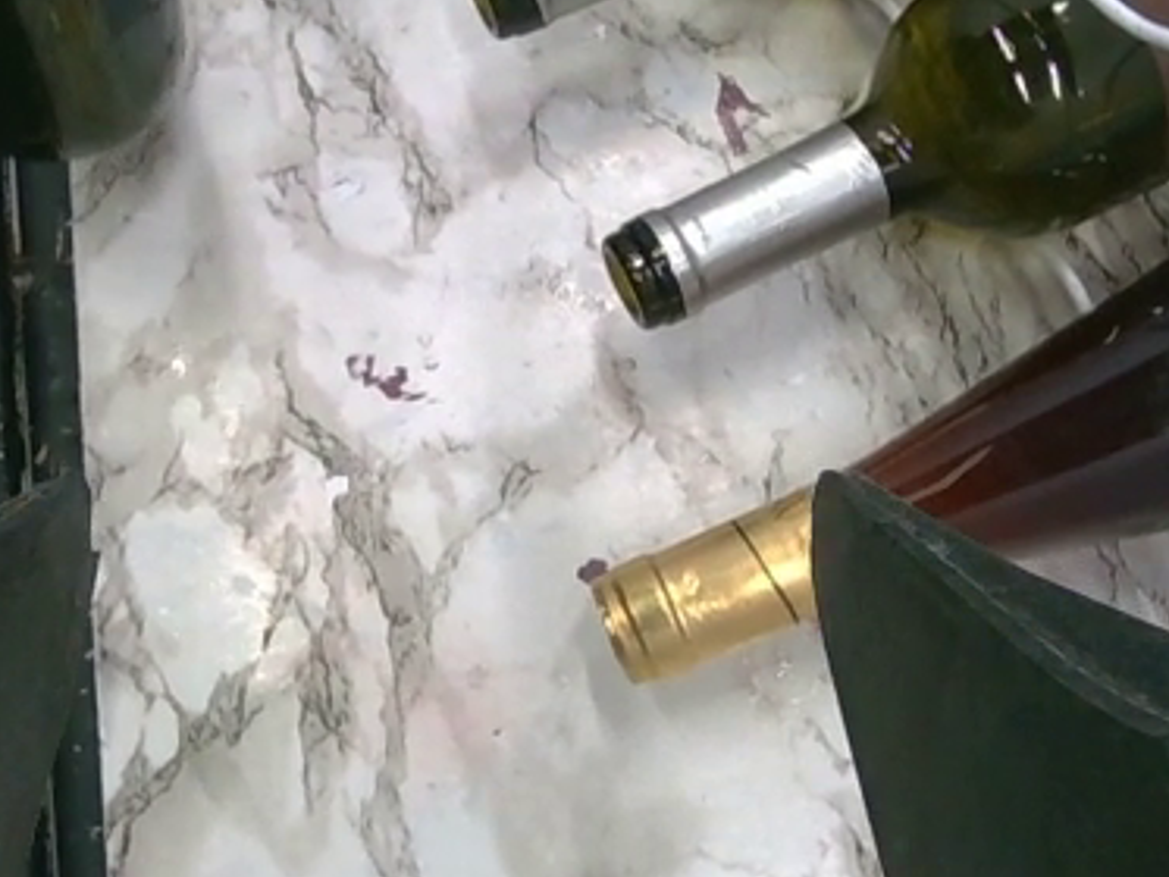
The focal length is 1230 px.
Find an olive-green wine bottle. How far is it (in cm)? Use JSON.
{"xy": [1020, 117], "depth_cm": 29.7}
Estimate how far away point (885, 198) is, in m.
0.31
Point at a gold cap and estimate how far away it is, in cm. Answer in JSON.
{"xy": [691, 602], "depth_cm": 28.4}
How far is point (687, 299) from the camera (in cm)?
30.5
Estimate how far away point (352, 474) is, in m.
0.35
